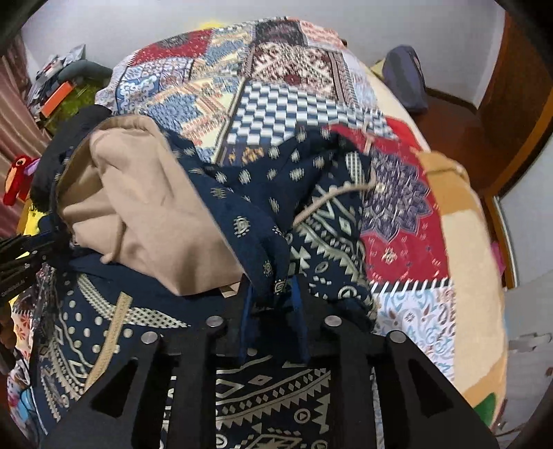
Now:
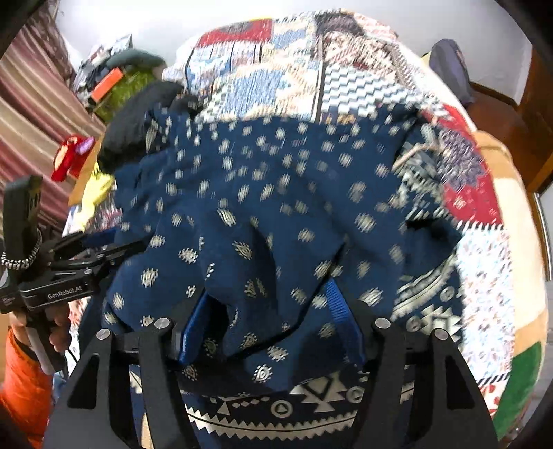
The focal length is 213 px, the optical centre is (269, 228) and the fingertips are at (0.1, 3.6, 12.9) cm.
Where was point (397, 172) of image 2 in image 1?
[298, 229]
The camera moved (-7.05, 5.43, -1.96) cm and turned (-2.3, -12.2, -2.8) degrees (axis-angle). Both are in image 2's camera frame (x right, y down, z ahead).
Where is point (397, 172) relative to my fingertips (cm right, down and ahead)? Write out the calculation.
Same point in image 1: (298, 229)
Lens distortion: too large to triangulate
Depth by eye ~ 18.5 cm
Right of the camera ~ 13.1 cm
Down from the camera ~ -5.8 cm
From the fingertips = (right, down, depth) - fingertips = (13.1, -5.8, 18.5) - (0.1, 3.6, 12.9) = (13.0, -9.4, 5.6) cm
If I closed now, would that point be between the fingertips? no
